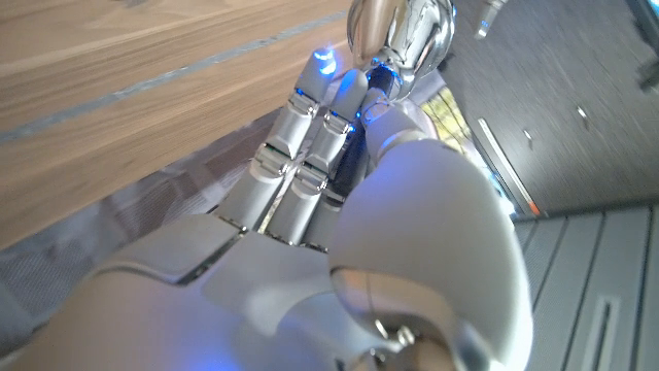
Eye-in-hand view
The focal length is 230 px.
How far is the surface at (x=585, y=197) from where the picture was taken?
approximately 1.58 m

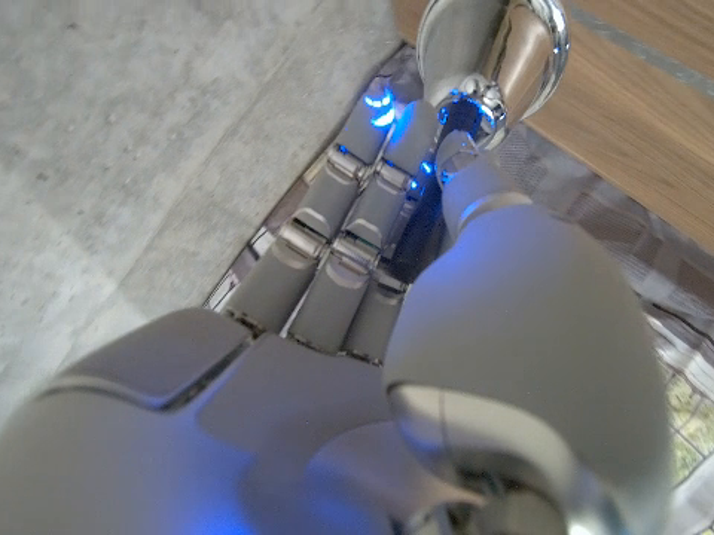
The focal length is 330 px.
How far is the surface at (x=634, y=182) from where the picture was taken?
approximately 0.54 m

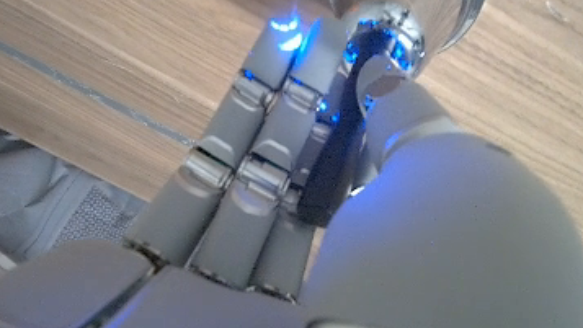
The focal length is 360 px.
How far is the surface at (x=7, y=10) from where the picture was taken?
approximately 0.34 m

